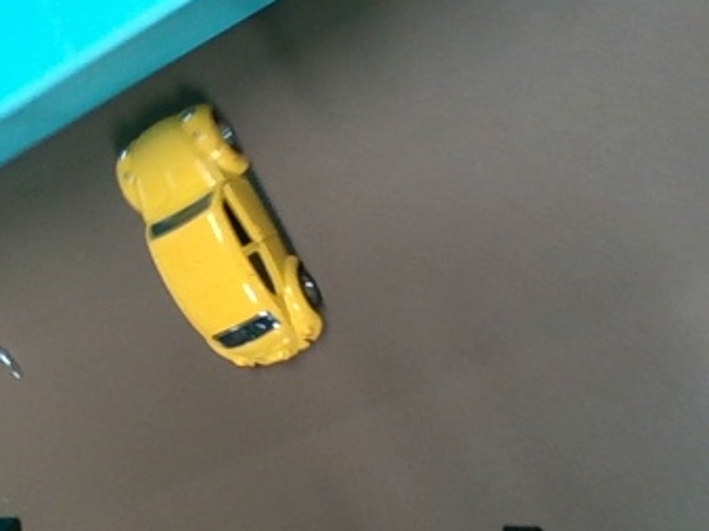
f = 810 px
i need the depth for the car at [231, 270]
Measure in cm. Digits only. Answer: 30.7
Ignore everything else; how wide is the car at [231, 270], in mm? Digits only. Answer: 51
